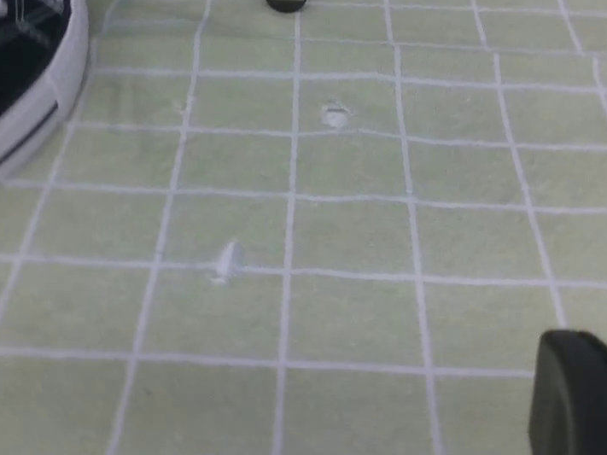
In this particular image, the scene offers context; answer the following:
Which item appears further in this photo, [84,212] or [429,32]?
[429,32]

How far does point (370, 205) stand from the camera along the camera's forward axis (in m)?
0.317

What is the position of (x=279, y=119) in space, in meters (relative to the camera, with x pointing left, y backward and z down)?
(0.011, -0.355, -0.050)

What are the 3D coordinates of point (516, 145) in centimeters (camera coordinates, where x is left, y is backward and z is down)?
(-9.6, -34.8, -3.7)

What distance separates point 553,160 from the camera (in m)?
0.342

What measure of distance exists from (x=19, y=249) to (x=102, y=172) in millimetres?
50

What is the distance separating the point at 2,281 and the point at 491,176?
200mm

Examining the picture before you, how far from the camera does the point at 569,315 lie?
0.920 feet

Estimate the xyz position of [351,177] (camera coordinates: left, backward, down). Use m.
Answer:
(-0.020, -0.328, -0.021)

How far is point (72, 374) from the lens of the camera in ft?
0.828

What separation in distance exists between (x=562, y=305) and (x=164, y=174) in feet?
0.544

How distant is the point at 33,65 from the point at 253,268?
129mm

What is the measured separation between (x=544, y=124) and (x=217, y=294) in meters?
0.179

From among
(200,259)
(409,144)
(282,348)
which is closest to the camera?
(282,348)

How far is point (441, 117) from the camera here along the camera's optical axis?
36.1 centimetres

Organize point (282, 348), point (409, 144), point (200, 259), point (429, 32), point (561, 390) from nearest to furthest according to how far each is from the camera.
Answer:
point (561, 390), point (282, 348), point (200, 259), point (409, 144), point (429, 32)

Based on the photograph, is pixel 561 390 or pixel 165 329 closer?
pixel 561 390

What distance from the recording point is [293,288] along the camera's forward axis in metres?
0.283

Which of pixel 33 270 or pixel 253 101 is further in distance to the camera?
pixel 253 101

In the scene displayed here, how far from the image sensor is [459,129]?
0.355 metres

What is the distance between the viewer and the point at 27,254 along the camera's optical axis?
0.947 ft

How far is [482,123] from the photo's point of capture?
0.359 metres

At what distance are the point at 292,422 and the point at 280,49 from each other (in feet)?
0.707
